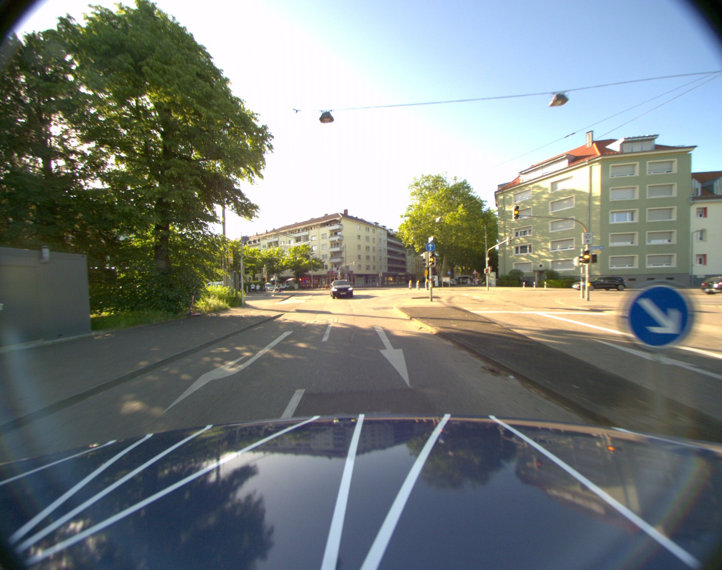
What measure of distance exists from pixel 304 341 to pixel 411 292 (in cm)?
1379

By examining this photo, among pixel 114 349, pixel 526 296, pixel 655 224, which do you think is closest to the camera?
pixel 114 349

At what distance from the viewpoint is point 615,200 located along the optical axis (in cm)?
3214

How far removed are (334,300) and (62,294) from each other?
52.1ft

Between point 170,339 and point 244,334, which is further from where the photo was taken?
point 244,334

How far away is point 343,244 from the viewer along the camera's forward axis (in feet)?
209

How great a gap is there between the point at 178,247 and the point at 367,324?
12.3 m

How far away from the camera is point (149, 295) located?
465 inches

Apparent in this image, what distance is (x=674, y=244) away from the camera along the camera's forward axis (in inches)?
1240

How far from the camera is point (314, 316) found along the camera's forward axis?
514 inches

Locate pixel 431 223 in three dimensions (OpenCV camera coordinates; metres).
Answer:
(12.48, -11.70, 46.04)

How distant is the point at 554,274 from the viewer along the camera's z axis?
113ft

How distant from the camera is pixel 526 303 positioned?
1220 cm

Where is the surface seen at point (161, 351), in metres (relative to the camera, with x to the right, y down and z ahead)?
(-5.06, 1.61, 6.38)

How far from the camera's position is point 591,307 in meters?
10.9

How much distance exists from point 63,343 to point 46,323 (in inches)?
27.1

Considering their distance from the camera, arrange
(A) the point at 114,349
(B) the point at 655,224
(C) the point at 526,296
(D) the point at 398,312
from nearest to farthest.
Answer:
1. (A) the point at 114,349
2. (D) the point at 398,312
3. (C) the point at 526,296
4. (B) the point at 655,224

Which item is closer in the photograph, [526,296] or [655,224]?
[526,296]

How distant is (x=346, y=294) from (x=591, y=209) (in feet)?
115

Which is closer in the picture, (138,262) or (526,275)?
(138,262)

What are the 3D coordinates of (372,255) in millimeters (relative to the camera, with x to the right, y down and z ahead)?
(2893, -9416, 73541)

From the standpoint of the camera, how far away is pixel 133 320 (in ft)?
33.3

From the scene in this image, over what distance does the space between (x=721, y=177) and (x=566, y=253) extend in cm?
1837
